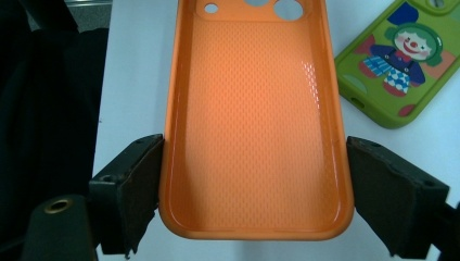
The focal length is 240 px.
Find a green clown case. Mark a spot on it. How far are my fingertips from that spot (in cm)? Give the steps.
Where the fingertips would meet: pixel (248, 144), depth ≈ 11.2 cm
Green clown case: pixel (401, 60), depth ≈ 19.0 cm
Forward = object depth - fingertip depth = 19.0 - 11.2 = 7.8 cm
Right of the fingertips ≈ 13.1 cm
Down from the fingertips ≈ -6.3 cm
Total distance = √(forward² + right² + down²) = √(7.8² + 13.1² + (-6.3)²) = 16.5 cm
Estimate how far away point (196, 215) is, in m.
0.082
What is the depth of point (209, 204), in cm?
8.3
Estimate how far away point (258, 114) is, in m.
0.095
